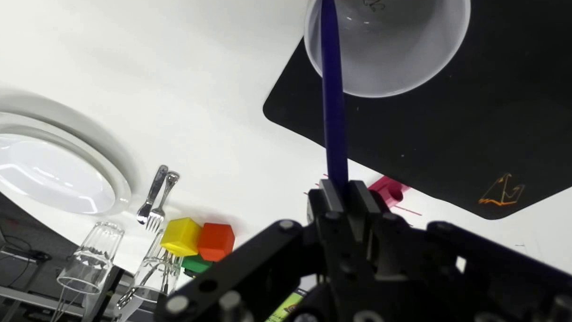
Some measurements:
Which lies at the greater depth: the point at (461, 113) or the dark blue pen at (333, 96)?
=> I'd go with the point at (461, 113).
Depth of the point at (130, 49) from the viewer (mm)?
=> 327 mm.
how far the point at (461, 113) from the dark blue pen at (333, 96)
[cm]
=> Roughly 22.1 cm.
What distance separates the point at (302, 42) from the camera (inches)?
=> About 11.8 in.
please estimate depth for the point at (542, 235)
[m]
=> Roughly 0.476 m.
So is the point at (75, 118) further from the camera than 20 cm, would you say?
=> yes
